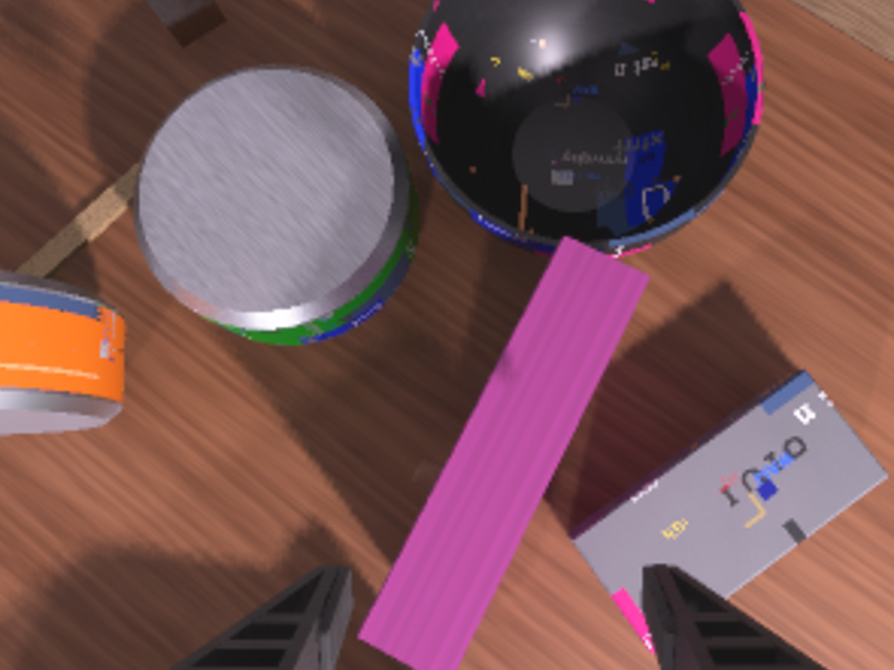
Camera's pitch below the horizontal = 78°
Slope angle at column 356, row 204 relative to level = 0°
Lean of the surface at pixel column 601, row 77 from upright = 50°
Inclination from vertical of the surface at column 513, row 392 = 90°
